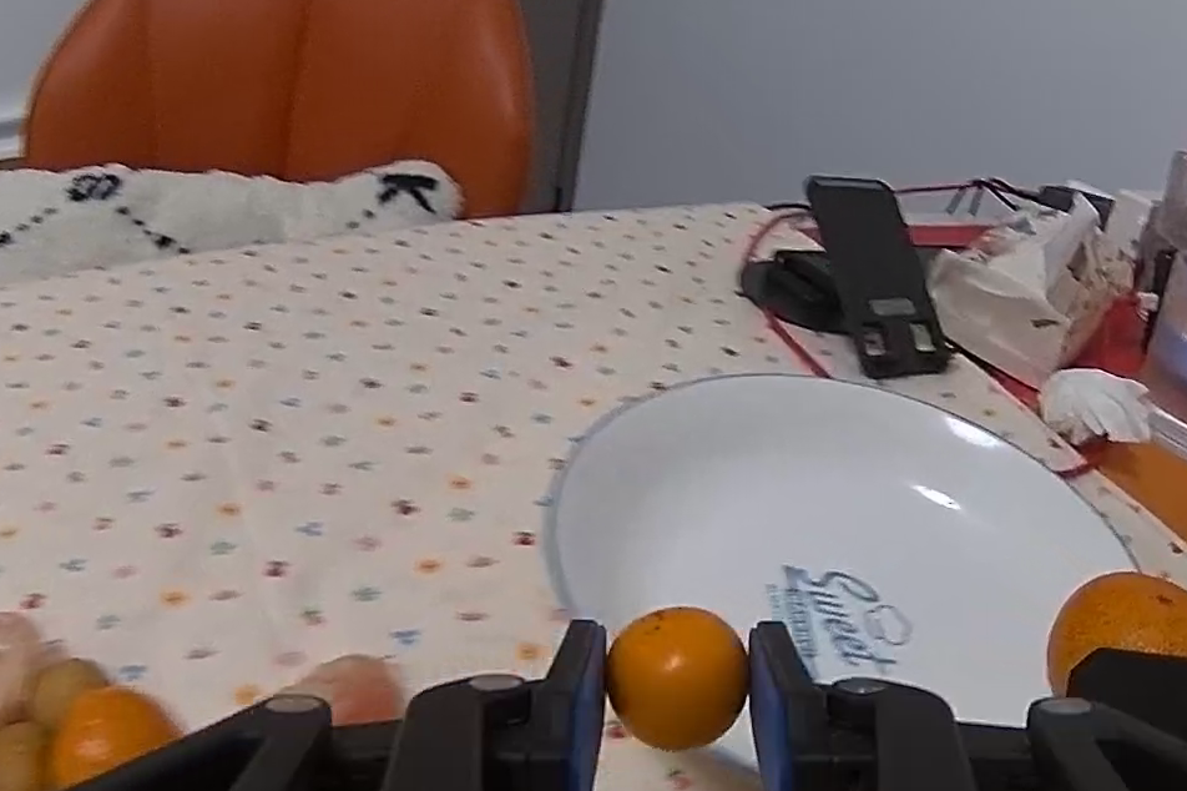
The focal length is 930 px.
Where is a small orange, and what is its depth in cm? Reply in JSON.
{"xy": [675, 661], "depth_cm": 14.5}
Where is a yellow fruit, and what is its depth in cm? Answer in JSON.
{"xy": [106, 730], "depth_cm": 18.3}
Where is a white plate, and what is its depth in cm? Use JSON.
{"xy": [910, 544], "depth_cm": 34.3}
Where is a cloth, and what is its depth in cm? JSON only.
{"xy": [9, 228], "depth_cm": 59.5}
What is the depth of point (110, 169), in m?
0.65
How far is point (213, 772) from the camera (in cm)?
8.1
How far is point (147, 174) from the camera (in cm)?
65.3
